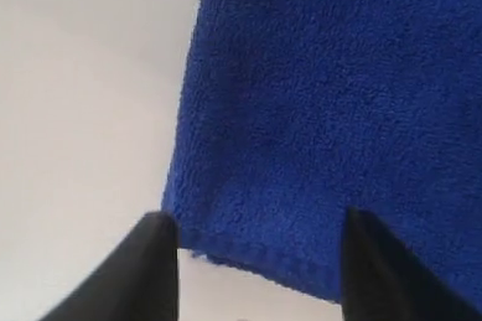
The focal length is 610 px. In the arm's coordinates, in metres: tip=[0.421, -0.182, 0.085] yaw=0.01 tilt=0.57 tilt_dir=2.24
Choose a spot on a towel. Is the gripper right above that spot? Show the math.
Towel: at (418, 52)
Going straight down, the gripper lands at: (335, 217)
Error right in the picture ≈ 0.027 m
Error up in the picture ≈ 0.044 m
Picture right, in the arm's axes = (cos(yaw), sin(yaw)) = (cos(0.01), sin(0.01)) = (1.000, 0.010)
Picture up, in the arm's axes = (-sin(yaw), cos(yaw)) = (-0.010, 1.000)
Move = error right * picture right + error up * picture up = 0.027 * (1.000, 0.010) + 0.044 * (-0.010, 1.000) = (0.027, 0.044) m
New position = tip + move = (0.421, -0.182) + (0.027, 0.044) = (0.448, -0.138) m
Length of the move = sqrt(0.027^2 + 0.044^2) = 0.052 m
Lined up (within 0.02 m)? 0.052 >= 0.02, so no
